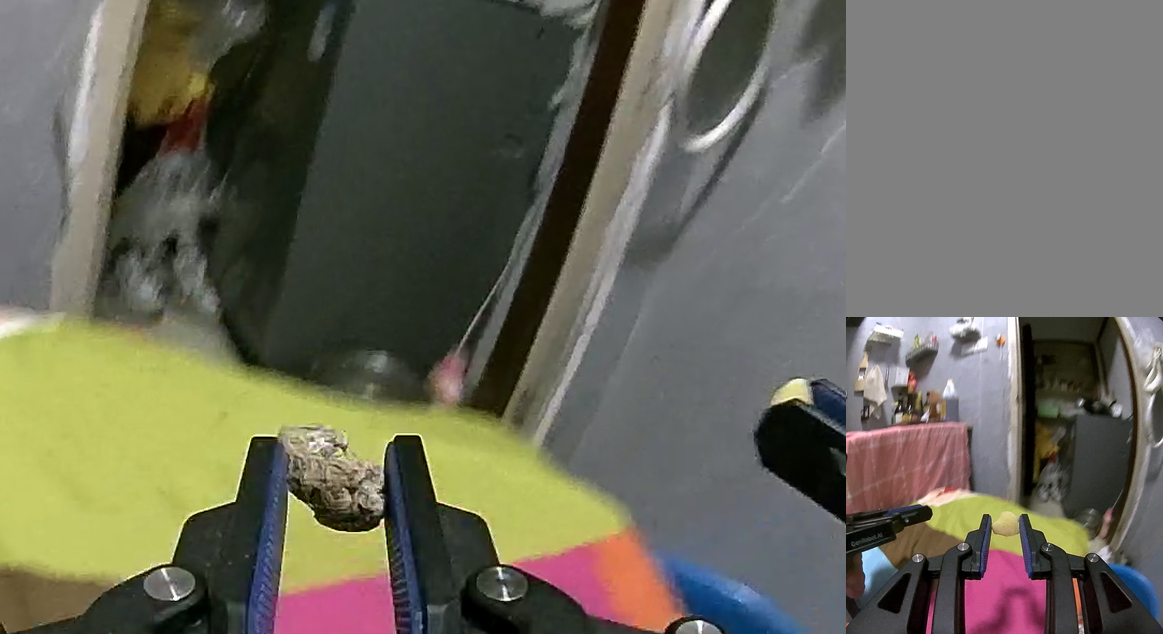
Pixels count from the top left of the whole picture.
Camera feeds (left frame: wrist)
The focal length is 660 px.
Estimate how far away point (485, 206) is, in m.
1.262
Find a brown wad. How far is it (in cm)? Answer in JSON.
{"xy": [337, 478], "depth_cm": 12.5}
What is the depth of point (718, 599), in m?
0.429
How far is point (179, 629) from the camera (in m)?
0.074
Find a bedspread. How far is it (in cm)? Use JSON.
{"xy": [23, 457], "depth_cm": 26.5}
